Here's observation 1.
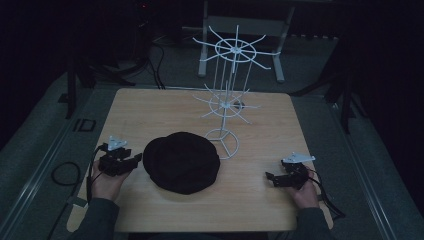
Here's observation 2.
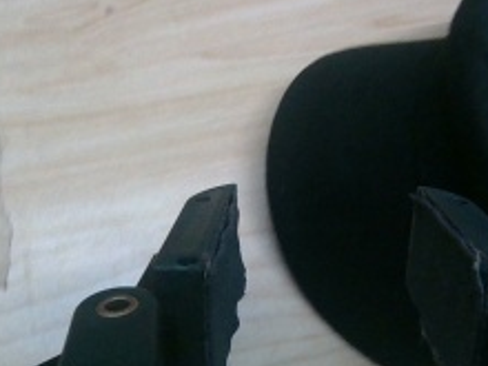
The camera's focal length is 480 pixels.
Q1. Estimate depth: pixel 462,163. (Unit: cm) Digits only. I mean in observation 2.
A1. 18.6

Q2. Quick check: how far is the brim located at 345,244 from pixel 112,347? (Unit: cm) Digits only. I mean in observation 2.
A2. 12.7

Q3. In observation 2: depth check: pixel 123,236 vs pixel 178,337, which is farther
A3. pixel 123,236

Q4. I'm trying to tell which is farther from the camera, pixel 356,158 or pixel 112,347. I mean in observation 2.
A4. pixel 356,158

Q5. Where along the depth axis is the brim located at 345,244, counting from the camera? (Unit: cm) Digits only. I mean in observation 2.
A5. 17.8

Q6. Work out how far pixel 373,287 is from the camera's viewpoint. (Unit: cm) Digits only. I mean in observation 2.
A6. 16.9

